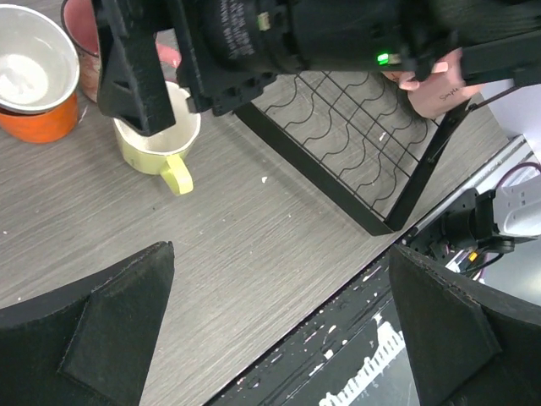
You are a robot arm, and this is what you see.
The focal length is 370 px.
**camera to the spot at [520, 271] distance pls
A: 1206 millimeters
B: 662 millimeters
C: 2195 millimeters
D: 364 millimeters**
B

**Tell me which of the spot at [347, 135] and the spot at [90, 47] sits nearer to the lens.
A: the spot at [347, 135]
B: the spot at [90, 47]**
B

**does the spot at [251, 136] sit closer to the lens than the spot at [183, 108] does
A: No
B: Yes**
A

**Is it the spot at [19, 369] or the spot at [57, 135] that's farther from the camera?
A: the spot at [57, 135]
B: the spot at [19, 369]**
A

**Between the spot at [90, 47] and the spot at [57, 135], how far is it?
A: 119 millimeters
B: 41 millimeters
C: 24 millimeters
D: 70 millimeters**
A

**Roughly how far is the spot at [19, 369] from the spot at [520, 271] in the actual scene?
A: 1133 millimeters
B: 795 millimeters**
B

